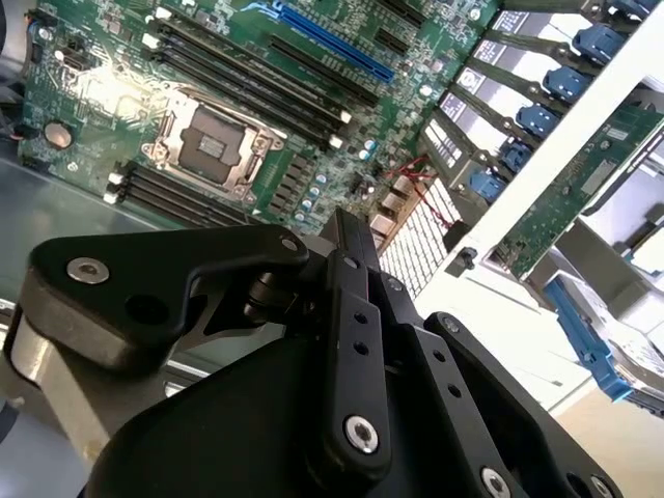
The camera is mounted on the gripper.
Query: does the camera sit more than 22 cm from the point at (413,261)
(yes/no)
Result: Yes
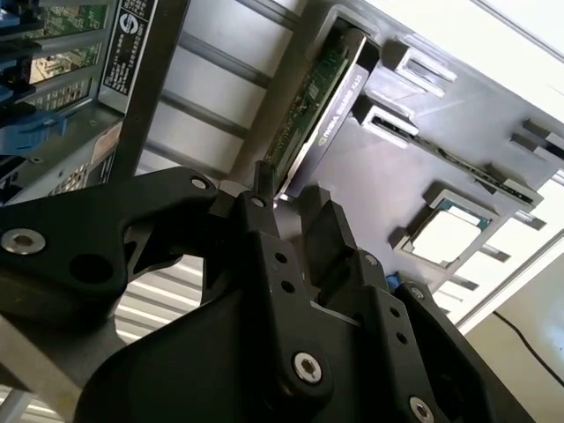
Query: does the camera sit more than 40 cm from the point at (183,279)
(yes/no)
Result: No
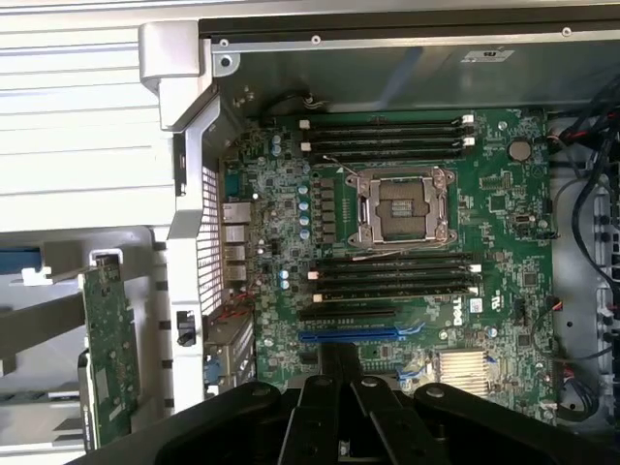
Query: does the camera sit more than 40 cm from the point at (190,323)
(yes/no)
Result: No
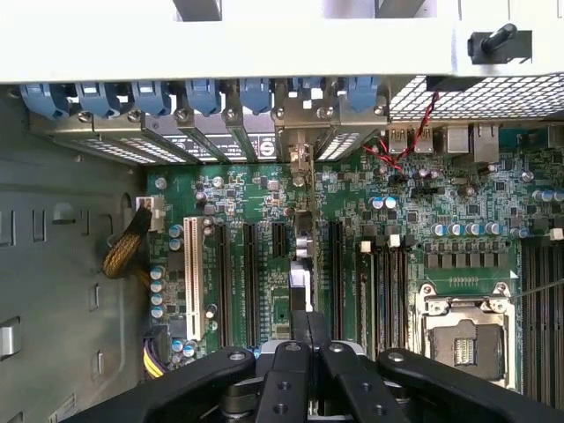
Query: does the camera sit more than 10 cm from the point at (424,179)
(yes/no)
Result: Yes
